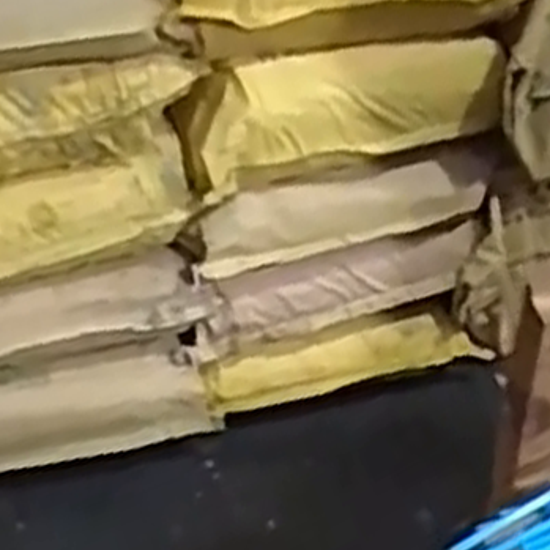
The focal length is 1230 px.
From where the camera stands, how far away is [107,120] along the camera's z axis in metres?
1.359

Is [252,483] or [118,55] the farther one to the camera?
[252,483]

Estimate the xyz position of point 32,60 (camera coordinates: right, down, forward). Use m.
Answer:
(-0.253, -0.224, 1.289)

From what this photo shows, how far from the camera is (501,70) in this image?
139.4cm

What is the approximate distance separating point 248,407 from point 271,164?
1.058ft

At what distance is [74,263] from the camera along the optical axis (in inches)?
55.60

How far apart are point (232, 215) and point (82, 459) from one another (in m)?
0.346

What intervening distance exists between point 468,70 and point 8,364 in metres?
0.641

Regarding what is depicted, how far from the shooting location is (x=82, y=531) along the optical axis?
1.460 m

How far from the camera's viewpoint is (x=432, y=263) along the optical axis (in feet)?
5.100

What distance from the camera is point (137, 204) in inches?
54.78

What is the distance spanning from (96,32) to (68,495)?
0.545 metres

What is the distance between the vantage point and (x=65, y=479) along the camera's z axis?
1482 mm

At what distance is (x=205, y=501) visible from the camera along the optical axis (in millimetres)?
1497

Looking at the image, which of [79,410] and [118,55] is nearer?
[118,55]

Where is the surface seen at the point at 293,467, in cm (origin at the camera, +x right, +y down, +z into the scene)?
(2.4, 23.3, 151.6)

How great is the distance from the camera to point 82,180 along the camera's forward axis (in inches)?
54.20

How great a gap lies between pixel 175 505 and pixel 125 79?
51.0cm

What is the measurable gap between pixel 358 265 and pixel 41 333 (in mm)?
389

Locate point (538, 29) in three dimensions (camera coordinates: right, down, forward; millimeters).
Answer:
(306, -286, 1399)

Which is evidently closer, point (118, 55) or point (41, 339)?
point (118, 55)
